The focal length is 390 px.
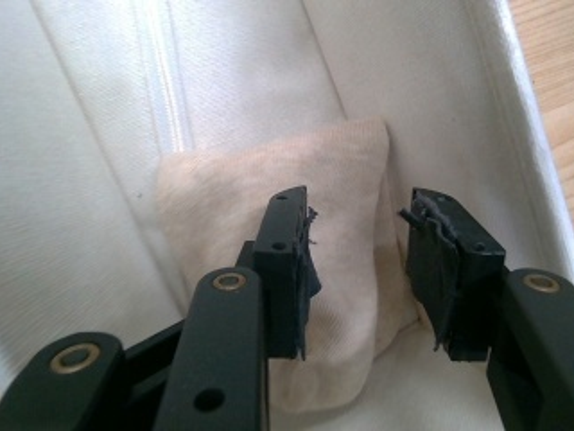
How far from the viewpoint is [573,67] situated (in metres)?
0.191

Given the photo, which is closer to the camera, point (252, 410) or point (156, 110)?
point (252, 410)

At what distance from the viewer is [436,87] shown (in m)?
0.106

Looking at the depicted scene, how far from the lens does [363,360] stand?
12.8cm

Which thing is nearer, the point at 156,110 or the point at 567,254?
the point at 567,254

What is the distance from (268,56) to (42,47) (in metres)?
0.077

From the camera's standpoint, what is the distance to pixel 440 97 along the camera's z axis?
0.106 metres

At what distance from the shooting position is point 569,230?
8.4 cm

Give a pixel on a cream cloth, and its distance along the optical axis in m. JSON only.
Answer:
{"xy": [348, 223], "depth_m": 0.132}

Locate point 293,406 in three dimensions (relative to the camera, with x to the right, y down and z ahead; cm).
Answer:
(0.2, 6.5, 13.2)

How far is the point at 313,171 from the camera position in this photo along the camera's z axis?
0.427 feet

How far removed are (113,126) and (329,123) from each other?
83 millimetres

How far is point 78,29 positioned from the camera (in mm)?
144

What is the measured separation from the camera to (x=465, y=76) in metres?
0.094

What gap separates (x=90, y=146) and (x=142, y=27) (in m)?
0.048

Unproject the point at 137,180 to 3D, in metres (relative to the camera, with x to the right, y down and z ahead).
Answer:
(-0.056, -0.013, 0.151)

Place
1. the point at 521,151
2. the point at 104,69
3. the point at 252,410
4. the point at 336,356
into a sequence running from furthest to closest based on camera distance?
the point at 104,69 → the point at 336,356 → the point at 521,151 → the point at 252,410

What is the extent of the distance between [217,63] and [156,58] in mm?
22
